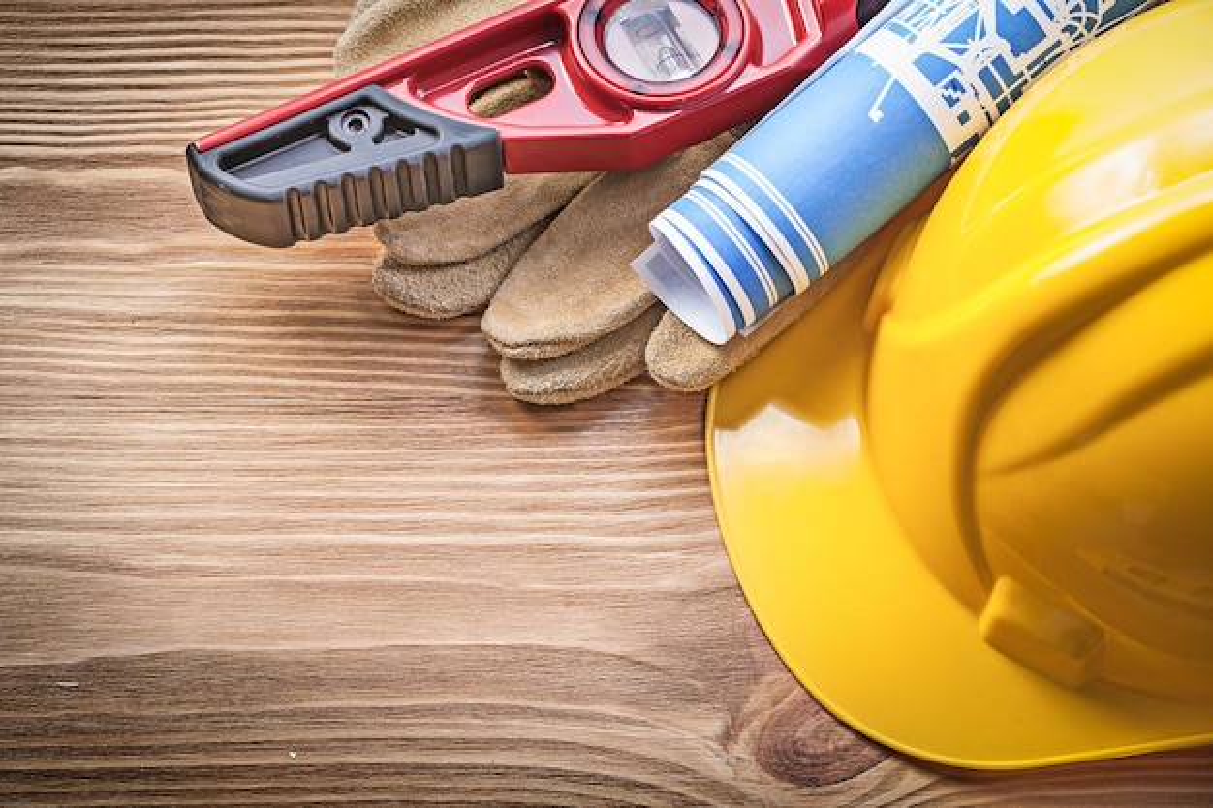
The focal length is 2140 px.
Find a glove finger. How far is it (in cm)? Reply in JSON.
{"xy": [590, 260], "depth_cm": 62.9}
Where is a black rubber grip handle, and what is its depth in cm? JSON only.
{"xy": [342, 167], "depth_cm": 58.6}
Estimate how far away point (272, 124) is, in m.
0.591
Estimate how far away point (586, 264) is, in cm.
62.8
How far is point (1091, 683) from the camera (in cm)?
59.6
